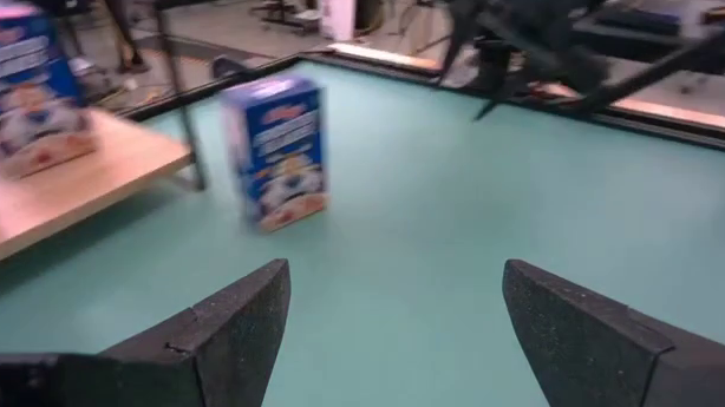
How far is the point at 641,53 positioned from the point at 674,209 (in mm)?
568

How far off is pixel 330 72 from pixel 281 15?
442.8 cm

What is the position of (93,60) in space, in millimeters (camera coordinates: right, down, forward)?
(-2206, -1172, 3129)

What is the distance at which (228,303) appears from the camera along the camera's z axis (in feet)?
0.249

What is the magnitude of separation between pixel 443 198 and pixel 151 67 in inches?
147.33

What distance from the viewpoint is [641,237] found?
0.351 metres

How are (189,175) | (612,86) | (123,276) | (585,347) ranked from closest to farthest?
(585,347)
(123,276)
(189,175)
(612,86)

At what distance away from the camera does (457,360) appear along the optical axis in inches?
9.68

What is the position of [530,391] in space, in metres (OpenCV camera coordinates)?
(0.103, 0.115, 0.230)

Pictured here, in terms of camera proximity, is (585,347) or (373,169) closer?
(585,347)

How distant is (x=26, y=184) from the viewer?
0.320 m

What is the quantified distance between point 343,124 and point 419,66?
0.849 ft

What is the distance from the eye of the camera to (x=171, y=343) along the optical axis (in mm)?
61

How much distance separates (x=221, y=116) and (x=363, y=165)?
0.240 meters

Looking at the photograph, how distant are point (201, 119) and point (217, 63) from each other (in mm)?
179

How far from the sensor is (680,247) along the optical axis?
0.342 m

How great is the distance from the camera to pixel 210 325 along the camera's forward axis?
6.7 cm

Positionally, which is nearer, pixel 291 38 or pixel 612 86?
pixel 612 86

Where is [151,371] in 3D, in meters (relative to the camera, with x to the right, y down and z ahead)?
(-0.027, 0.022, 0.049)

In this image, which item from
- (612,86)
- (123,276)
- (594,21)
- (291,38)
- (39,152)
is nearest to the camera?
(123,276)

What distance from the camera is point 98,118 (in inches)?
16.72

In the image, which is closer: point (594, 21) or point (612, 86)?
point (612, 86)

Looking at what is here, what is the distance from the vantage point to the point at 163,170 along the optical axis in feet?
1.152
